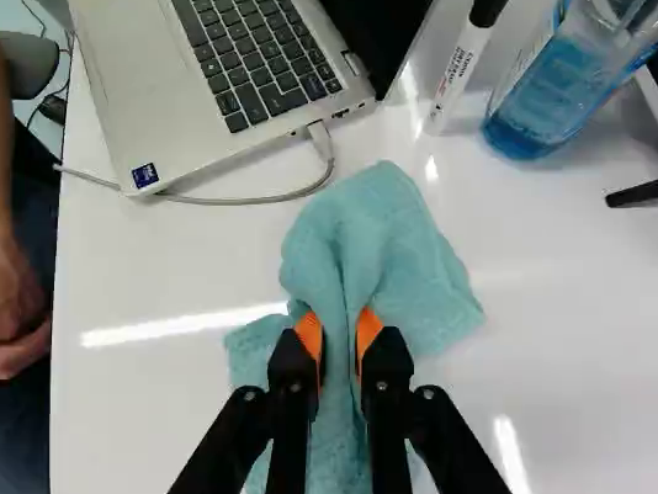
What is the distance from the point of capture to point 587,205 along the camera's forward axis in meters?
0.235

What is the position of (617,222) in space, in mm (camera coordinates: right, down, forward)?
(234, -20, 230)

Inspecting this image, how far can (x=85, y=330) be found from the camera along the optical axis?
215mm

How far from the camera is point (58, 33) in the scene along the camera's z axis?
1377 mm

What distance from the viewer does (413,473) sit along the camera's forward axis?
0.179 metres

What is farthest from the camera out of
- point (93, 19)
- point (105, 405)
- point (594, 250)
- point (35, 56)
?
point (35, 56)

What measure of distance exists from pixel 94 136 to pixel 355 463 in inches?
13.01

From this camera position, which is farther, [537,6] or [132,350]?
[537,6]

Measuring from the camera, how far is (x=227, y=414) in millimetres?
111

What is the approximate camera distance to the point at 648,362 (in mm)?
195

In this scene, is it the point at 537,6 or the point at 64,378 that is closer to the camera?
the point at 64,378

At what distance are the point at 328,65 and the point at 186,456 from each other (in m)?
0.321

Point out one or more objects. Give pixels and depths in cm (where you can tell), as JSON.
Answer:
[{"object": "bottle", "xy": [547, 96], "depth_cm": 19.4}, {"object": "cable", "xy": [232, 202]}, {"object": "green towel", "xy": [413, 258], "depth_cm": 19.1}, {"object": "laptop", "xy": [139, 54], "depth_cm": 27.8}, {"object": "glossy tabletop", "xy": [152, 430], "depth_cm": 19.2}, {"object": "marker", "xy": [467, 47], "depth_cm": 18.7}]

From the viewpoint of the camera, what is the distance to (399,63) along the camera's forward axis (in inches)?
9.26

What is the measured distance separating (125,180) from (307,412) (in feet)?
0.759

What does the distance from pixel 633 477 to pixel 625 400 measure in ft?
0.160

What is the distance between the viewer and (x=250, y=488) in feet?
0.543

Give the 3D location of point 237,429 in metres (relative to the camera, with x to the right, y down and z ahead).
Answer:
(-0.034, 0.068, 0.105)
